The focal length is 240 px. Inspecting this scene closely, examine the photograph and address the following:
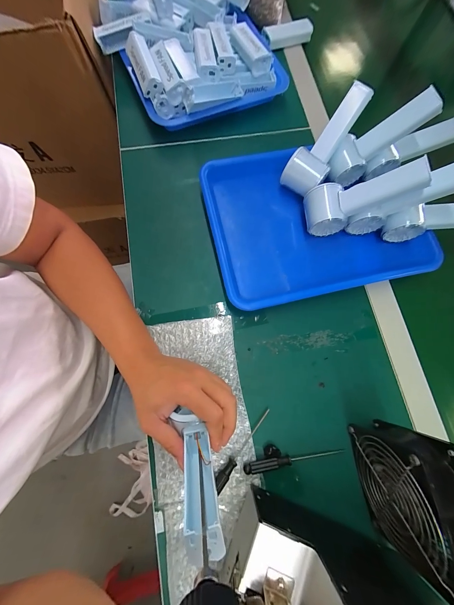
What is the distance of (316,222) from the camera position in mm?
350

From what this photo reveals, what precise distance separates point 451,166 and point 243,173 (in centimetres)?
27.5

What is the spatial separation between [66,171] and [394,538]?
869 millimetres

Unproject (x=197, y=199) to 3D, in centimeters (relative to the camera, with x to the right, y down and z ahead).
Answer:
(-4.8, -16.8, 39.2)

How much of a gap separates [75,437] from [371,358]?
459 millimetres

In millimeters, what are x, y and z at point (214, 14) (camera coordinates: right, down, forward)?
(-22, -513, 429)

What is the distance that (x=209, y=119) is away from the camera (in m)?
0.43

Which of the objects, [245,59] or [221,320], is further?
[245,59]

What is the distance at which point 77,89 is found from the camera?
0.45 metres

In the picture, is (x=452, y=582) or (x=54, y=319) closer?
(x=452, y=582)

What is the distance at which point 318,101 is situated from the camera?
2.159 ft

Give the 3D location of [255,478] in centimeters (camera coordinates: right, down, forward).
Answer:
(3.5, 21.9, 30.1)

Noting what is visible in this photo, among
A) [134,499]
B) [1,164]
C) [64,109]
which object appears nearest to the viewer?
[1,164]

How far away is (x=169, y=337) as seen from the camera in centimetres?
34.1

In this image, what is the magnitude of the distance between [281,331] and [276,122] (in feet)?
1.27

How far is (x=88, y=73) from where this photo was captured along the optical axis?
424mm

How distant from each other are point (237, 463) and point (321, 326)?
214mm

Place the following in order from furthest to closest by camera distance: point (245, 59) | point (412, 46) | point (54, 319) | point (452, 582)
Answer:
1. point (412, 46)
2. point (245, 59)
3. point (54, 319)
4. point (452, 582)

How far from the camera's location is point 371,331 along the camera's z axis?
1.160 ft

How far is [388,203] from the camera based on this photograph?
0.32m

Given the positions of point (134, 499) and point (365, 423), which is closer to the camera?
point (365, 423)

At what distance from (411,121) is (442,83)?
1163 mm

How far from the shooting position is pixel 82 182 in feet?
2.08
